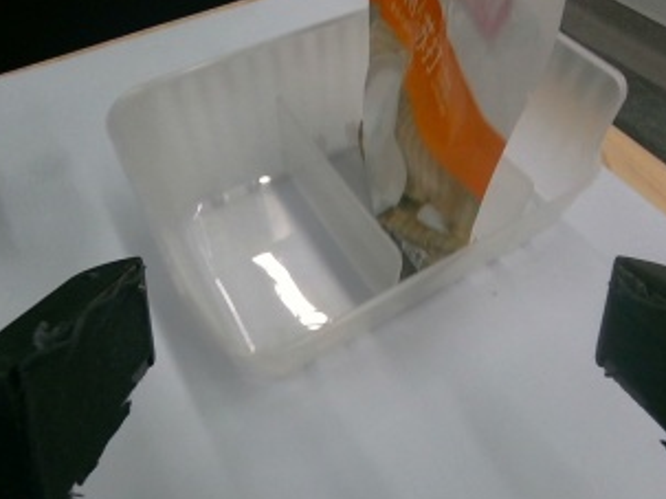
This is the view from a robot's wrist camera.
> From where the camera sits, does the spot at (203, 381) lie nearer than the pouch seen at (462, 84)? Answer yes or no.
no
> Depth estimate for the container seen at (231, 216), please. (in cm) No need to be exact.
30
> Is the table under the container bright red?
No, its surface is white.
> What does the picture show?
A translucent plastic container with a divider sits on a white surface, with an orange and white food packet standing in one side and dark gripper fingers at the edges.
